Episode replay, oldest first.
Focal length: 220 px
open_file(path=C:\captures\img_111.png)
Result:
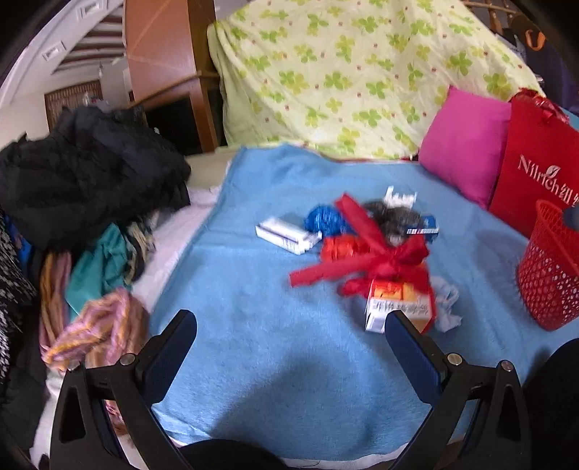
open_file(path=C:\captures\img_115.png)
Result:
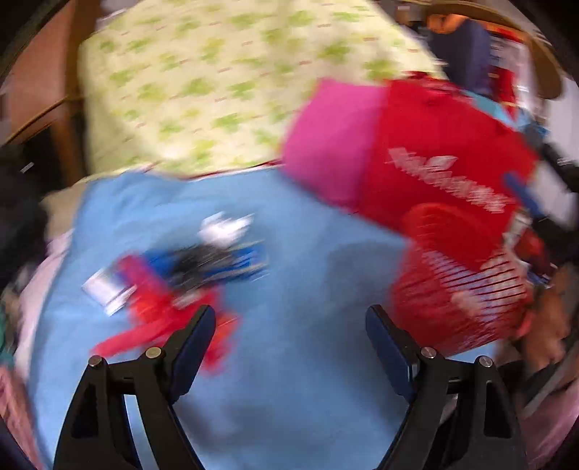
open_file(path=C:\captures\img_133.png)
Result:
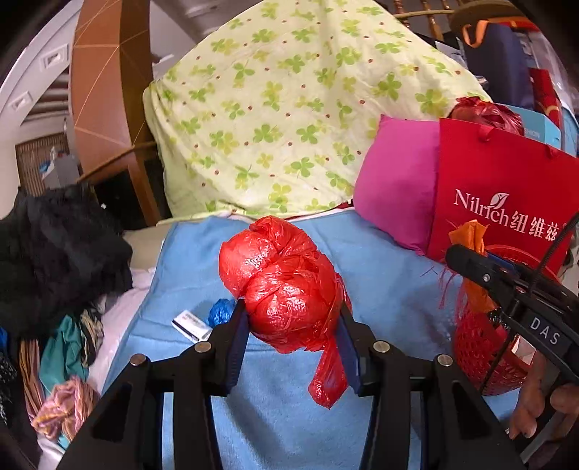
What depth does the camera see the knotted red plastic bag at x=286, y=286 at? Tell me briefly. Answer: 0.099 meters, roughly.
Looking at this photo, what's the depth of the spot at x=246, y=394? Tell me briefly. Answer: Depth: 0.273 meters.
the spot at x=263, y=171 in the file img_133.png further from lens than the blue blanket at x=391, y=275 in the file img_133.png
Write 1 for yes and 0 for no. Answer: 1
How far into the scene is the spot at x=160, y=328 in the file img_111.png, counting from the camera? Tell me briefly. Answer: 0.284 meters.
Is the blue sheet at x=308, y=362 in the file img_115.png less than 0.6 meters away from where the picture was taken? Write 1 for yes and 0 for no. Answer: 1
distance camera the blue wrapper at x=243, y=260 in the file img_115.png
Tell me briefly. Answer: Around 0.320 meters.
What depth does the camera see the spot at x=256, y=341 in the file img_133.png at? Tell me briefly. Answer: Roughly 0.367 meters from the viewpoint.
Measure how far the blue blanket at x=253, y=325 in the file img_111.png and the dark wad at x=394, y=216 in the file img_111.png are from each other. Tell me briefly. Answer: Close to 0.281 meters.
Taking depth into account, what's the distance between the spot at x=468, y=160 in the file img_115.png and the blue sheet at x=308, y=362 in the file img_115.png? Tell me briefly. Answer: 0.396 meters or so.
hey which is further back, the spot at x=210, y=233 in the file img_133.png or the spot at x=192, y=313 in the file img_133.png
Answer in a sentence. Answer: The more distant is the spot at x=210, y=233 in the file img_133.png.
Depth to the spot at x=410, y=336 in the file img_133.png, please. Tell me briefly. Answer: 0.303 meters from the camera.
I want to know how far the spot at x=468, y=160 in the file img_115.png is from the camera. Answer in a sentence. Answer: It's 0.256 meters away.
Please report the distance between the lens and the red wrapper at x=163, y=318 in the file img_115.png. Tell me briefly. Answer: Around 0.220 meters.
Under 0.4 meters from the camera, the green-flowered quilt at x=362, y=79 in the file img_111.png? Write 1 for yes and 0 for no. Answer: 0
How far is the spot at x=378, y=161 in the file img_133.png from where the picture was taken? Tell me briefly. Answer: 0.580 meters or so.
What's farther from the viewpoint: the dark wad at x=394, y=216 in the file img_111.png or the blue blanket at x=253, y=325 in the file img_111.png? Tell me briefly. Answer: The dark wad, I'd say.
